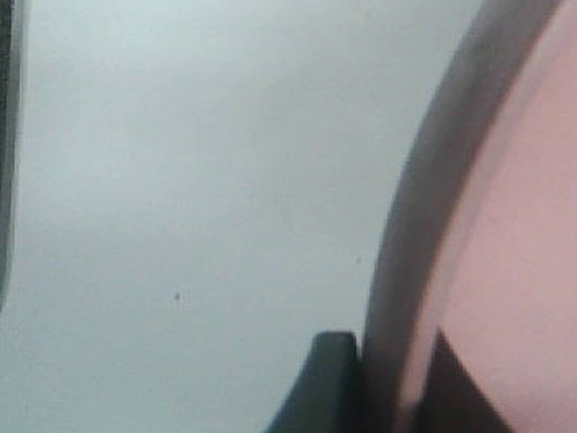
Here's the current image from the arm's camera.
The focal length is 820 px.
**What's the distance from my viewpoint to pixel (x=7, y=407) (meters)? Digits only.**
0.225

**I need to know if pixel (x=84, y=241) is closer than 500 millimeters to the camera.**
Yes.

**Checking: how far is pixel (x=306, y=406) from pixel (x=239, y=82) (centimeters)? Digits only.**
13.8

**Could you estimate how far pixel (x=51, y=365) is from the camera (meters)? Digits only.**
0.226

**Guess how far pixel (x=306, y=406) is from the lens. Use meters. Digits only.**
0.093

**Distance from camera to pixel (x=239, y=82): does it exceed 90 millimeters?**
Yes.

